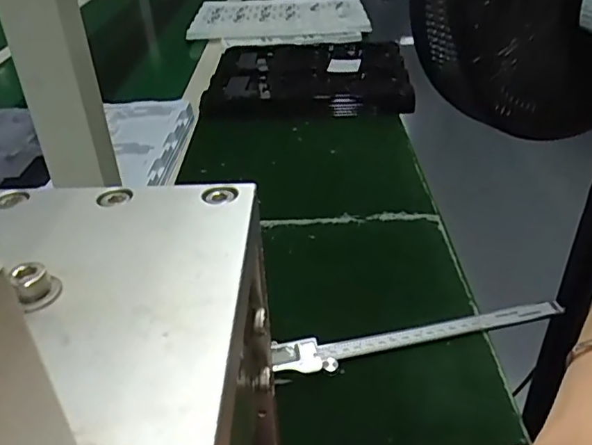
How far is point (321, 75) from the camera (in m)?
0.899
